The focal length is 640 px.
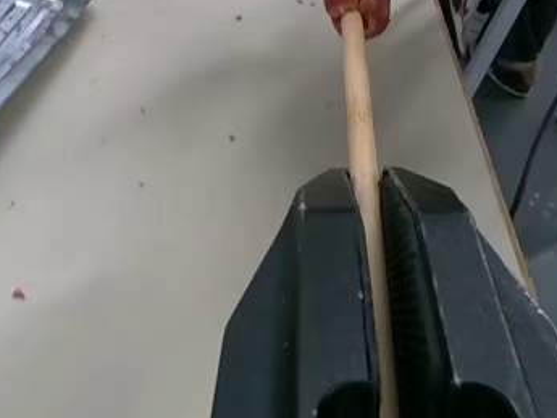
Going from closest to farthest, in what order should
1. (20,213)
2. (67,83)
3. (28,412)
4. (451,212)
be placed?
(451,212)
(28,412)
(20,213)
(67,83)

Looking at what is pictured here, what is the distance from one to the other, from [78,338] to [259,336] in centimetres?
11.3

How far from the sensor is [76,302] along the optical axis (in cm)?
17.5

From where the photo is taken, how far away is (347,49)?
13.4cm

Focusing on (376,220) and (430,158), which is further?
(430,158)

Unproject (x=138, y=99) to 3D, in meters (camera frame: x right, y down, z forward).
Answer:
(-0.053, -0.042, 0.242)

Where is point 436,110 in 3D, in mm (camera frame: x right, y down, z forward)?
(72, -45, 282)

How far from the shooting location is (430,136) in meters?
0.27

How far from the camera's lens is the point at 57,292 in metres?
0.17

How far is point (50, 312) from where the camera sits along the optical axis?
6.72 inches

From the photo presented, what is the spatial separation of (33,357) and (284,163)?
0.11m

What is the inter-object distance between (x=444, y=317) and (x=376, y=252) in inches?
0.87

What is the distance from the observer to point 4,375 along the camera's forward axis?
0.513 feet

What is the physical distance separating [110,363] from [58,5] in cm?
17.4

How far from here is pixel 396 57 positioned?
1.015 feet

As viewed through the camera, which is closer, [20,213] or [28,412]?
[28,412]

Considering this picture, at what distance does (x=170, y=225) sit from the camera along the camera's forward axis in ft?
0.66

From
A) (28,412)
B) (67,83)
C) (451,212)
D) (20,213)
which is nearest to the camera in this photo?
(451,212)

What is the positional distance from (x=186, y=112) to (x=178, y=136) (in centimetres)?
1.5

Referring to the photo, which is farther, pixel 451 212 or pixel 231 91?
pixel 231 91

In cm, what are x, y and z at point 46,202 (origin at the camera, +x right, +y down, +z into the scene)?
(-7.0, -0.2, 19.6)

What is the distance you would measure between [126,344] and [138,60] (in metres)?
0.13

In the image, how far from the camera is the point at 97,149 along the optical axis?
0.22 metres
